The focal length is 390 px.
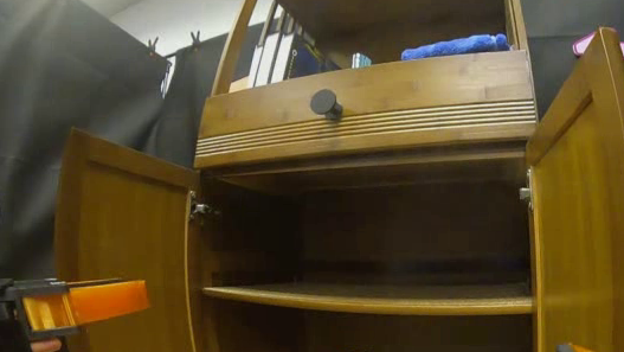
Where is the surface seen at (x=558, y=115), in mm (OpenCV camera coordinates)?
(203, -62, 267)

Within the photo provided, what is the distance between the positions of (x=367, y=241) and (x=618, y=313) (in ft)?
2.229

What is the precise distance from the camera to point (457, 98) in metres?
0.472

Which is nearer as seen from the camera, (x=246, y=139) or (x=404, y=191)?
(x=246, y=139)

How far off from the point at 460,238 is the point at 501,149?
33.8cm

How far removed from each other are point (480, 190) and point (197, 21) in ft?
7.624

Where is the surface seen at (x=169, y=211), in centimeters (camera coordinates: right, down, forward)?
(-25.7, 6.4, 63.7)

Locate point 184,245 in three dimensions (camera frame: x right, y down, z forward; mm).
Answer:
(-240, 133, 653)

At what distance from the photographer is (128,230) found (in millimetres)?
565

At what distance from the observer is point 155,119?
1420mm

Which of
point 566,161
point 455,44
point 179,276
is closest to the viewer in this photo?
point 566,161

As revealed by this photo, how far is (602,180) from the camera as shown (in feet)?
0.594

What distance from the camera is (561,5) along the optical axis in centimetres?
82.5

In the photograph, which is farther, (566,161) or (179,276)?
(179,276)

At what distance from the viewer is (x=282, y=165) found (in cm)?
59.5

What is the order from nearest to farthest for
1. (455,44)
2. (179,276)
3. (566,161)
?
(566,161), (455,44), (179,276)

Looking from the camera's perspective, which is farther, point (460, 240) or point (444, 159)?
point (460, 240)

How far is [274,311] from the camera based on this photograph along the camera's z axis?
816 millimetres

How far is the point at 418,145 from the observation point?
483 millimetres

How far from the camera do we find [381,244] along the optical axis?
0.800 meters

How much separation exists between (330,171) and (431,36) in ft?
1.981

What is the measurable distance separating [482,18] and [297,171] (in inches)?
27.95

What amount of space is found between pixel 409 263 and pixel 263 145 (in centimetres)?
41.1
